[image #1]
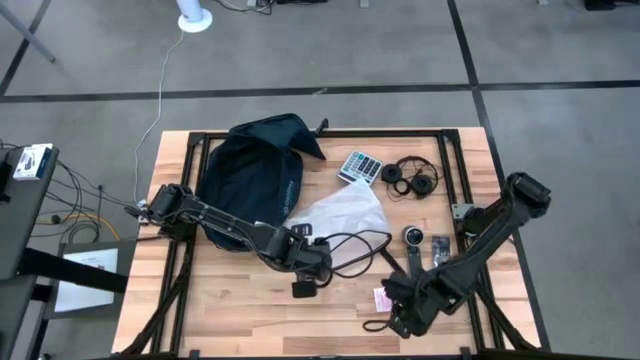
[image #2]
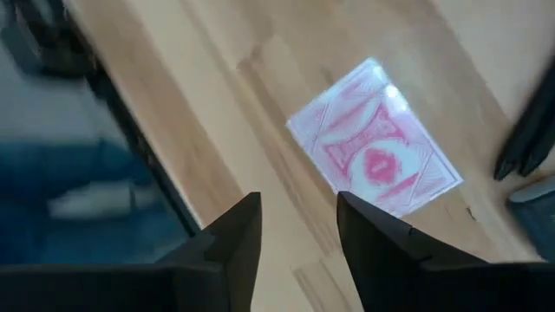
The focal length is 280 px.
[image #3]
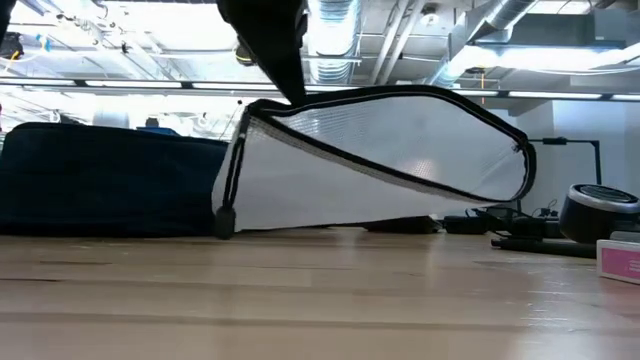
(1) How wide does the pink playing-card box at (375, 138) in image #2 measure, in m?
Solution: around 0.065 m
